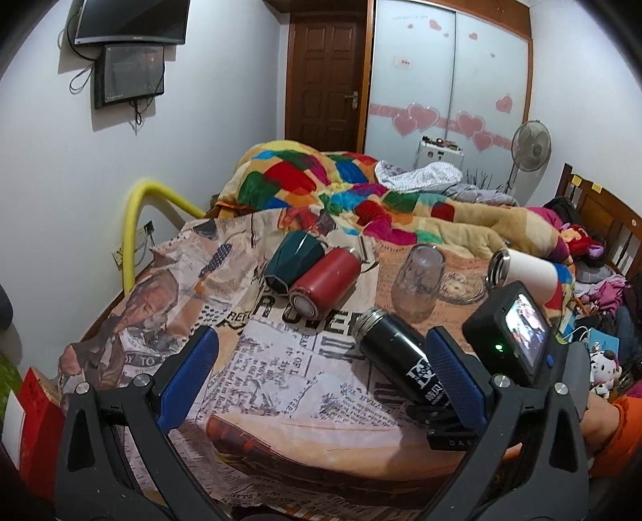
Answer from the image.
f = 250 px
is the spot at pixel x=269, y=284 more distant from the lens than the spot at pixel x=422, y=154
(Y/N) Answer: N
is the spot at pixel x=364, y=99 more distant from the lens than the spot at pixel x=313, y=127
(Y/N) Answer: N
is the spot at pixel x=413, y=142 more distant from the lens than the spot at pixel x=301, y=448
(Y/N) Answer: Y
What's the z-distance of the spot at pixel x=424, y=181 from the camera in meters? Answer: 0.97 m
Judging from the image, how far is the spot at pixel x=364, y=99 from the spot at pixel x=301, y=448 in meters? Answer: 2.20 m
